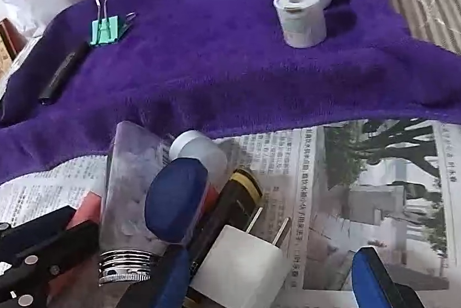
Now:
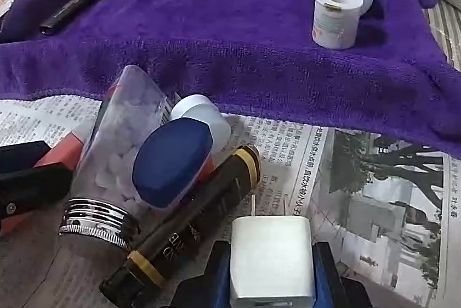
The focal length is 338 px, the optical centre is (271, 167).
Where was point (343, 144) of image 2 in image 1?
[333, 139]
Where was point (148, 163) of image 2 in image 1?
[154, 207]
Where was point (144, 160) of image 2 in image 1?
[151, 205]
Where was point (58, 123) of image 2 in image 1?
[78, 185]
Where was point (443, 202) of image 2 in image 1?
[440, 170]
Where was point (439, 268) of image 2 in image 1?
[446, 236]
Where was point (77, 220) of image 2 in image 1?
[111, 270]
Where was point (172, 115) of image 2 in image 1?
[171, 155]
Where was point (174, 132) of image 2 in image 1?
[171, 174]
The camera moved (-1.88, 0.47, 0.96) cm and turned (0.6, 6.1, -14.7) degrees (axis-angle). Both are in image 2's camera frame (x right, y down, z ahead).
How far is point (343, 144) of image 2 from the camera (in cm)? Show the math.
Match in image 1: (333, 139)
Lens distortion: small
With the camera's turn undone = (333, 139) rotated by (-0.6, -6.1, 14.7) degrees = (301, 155)
Disparity in x = 301 − 343 = -42 px
Pixels from centre = 301 − 271 = 30 px
Depth = (focal length × move right − pixels from centre × move ahead) / disparity = (338 × (-1.88) − 30 × 0.96) / (-42) = (-635.44 − 28.8) / (-42) = -664.24 / (-42) = 15.8 cm
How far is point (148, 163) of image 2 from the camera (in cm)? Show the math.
Match in image 1: (154, 207)
Lens distortion: too large to triangulate
Depth by eye ≈ 11.2 cm
